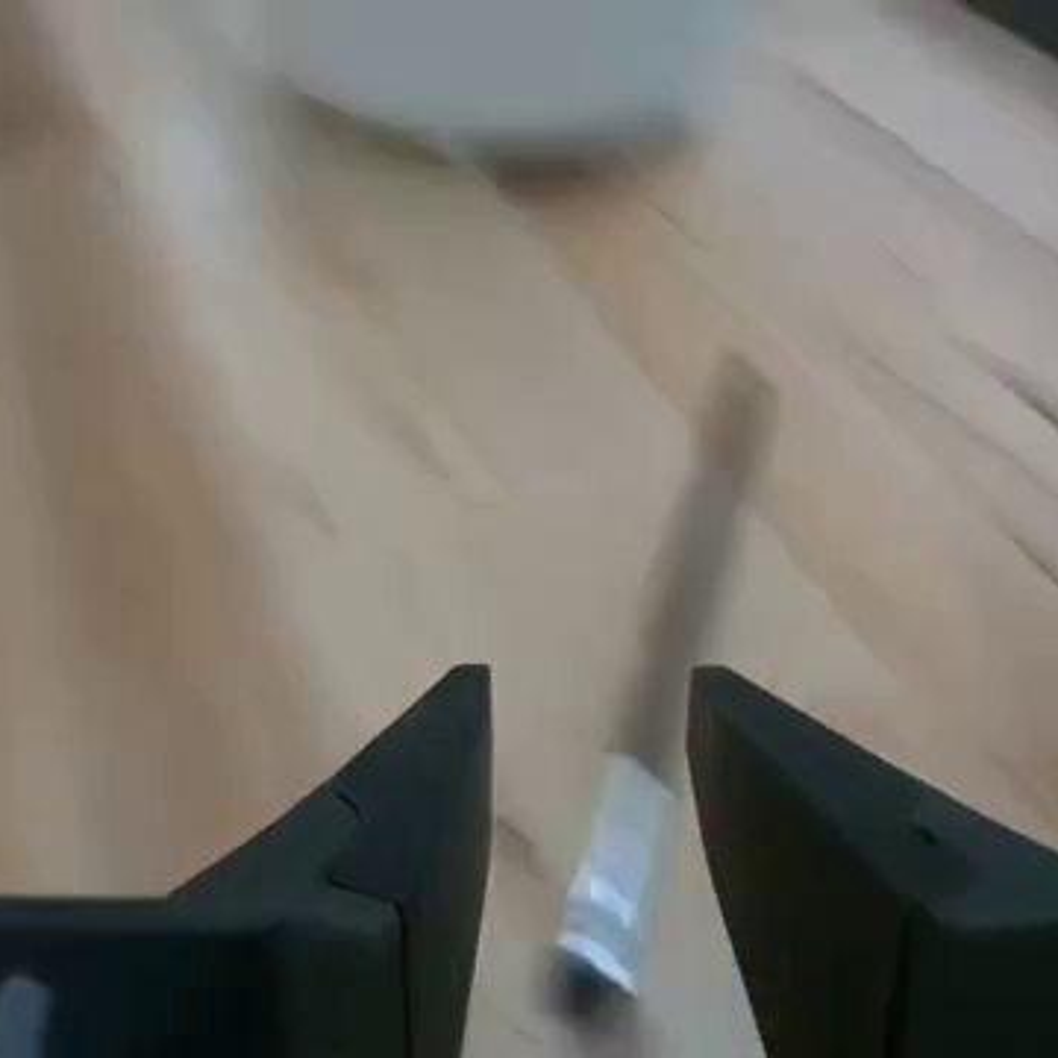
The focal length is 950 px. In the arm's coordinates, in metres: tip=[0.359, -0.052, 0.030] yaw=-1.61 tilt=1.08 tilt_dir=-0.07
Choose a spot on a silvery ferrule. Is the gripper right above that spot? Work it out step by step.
Silvery ferrule: pixel (618, 853)
Spot straight below the gripper: (551, 849)
Gap right in the picture ≈ 0.010 m
Gap up in the picture ≈ -0.001 m
Picture right, in the arm's axes = (cos(yaw), sin(yaw)) = (cos(-1.61), sin(-1.61)) = (-0.039, -0.999)
Picture up, in the arm's axes = (-sin(yaw), cos(yaw)) = (0.999, -0.039)
Move = gap right × picture right + gap up × picture up = 0.010 × (-0.039, -0.999) + (-0.001) × (0.999, -0.039) = (-0.001, -0.010) m
New position = tip + move = (0.359, -0.052) + (-0.001, -0.010) = (0.358, -0.062) m
Distance to move = √((-0.001)² + (-0.010)²) = 0.010 m
Lined up (within 0.02 m)? 0.010 < 0.02, so yes
